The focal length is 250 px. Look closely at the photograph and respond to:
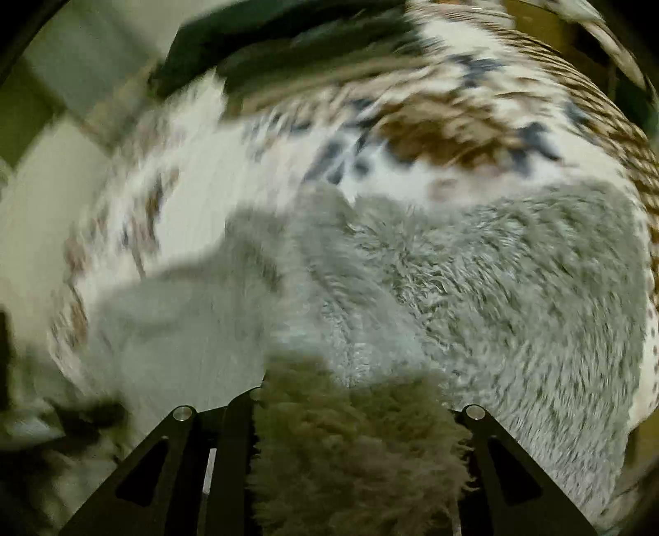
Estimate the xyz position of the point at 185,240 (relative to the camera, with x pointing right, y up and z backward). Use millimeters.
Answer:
(-174, 52, -290)

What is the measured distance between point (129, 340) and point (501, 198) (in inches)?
16.43

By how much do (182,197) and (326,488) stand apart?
1.287 feet

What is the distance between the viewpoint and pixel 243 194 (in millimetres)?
271

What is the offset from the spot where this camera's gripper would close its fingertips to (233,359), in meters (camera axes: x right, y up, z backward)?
(-0.074, -0.026, -0.064)

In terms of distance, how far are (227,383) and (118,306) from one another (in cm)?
23.4

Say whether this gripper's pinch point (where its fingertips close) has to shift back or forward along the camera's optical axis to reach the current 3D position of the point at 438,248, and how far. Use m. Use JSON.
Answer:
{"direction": "forward", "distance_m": 0.037}

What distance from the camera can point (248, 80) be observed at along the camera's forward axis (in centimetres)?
28.8

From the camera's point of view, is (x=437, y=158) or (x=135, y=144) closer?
(x=437, y=158)

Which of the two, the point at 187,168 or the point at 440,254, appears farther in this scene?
the point at 187,168

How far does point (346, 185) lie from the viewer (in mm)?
224

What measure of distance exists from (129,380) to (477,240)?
379mm

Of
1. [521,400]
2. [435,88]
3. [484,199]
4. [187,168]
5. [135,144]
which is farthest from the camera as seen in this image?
[135,144]

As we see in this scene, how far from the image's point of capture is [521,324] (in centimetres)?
12.8

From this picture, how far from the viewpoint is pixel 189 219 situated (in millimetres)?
301

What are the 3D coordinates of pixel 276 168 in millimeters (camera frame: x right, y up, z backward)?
(-53, 126, -266)

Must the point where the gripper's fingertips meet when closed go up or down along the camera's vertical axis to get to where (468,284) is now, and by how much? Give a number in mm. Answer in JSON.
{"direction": "up", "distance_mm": 35}

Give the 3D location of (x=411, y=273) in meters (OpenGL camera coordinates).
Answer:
(0.057, 0.005, -0.164)

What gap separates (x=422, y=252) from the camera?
16.9 cm

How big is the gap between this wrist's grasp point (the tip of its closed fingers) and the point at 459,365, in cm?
8.1

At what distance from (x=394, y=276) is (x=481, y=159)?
0.462 feet

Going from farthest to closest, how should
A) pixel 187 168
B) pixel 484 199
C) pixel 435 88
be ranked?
pixel 187 168, pixel 435 88, pixel 484 199

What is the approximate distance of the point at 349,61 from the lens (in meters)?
0.28

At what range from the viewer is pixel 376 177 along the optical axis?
21.5 cm

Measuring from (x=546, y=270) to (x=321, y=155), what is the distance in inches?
9.18

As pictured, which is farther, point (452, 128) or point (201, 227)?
point (201, 227)

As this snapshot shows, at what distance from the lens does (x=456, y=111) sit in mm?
205
